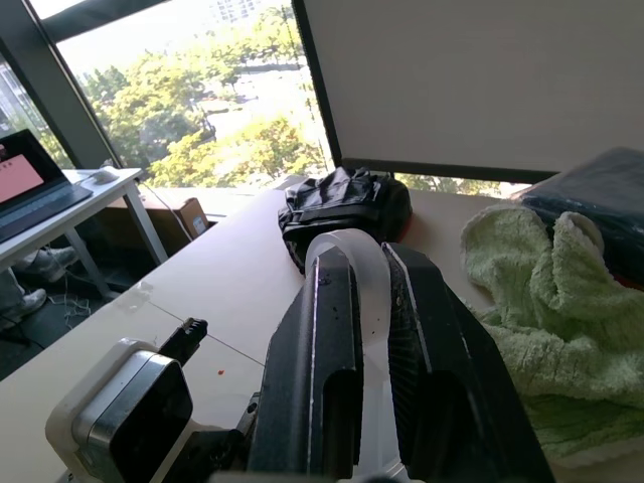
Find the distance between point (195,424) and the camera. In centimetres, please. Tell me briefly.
18.2 centimetres or so.
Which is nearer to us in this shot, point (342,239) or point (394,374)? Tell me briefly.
point (394,374)
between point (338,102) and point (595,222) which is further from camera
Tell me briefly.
Point (338,102) lies farther out.
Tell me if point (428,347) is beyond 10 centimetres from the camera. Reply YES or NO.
NO
